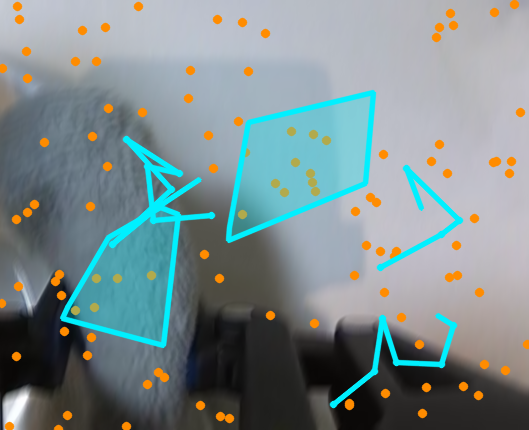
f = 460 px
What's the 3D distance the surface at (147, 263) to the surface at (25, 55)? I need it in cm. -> Around 15.2 cm.
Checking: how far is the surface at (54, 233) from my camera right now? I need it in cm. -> Around 11.4 cm.
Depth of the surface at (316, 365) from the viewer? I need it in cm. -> Around 9.5 cm.
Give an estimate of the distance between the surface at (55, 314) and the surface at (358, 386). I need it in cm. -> Around 6.6 cm.
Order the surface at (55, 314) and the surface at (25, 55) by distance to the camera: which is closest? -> The surface at (55, 314).
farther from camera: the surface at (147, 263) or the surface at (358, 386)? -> The surface at (147, 263).
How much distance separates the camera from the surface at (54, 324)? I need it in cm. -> Around 9.5 cm.
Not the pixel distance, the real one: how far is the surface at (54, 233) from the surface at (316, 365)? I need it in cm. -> Around 7.2 cm.
